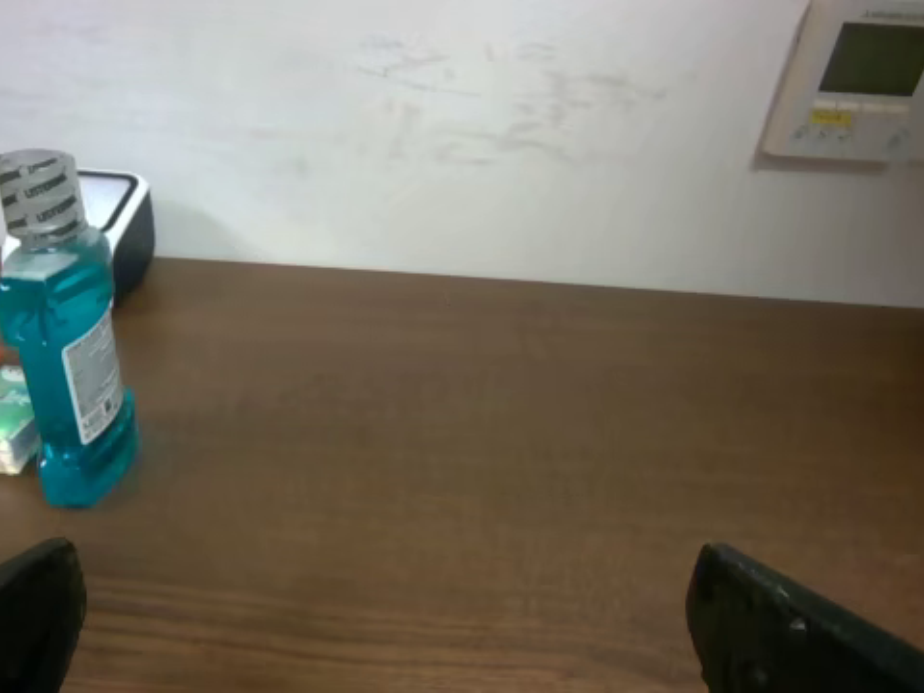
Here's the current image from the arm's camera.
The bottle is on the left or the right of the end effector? left
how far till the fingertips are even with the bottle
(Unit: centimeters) 18.4 cm
